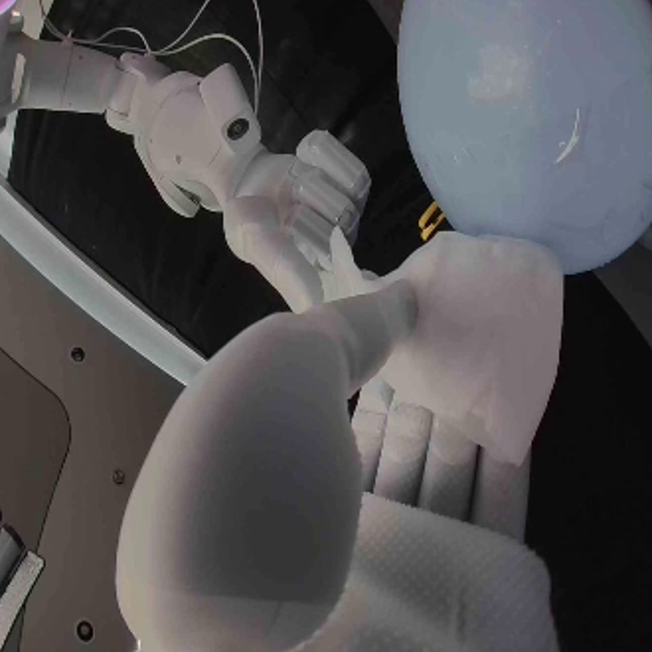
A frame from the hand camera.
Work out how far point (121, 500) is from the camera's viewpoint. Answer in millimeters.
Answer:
917 millimeters
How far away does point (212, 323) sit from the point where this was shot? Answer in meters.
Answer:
1.493 meters
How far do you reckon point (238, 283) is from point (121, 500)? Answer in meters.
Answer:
1.049 meters
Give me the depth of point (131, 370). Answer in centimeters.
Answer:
123.0 centimeters
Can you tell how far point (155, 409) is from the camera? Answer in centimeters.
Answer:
124.9 centimeters
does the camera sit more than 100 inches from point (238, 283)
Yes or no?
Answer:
no
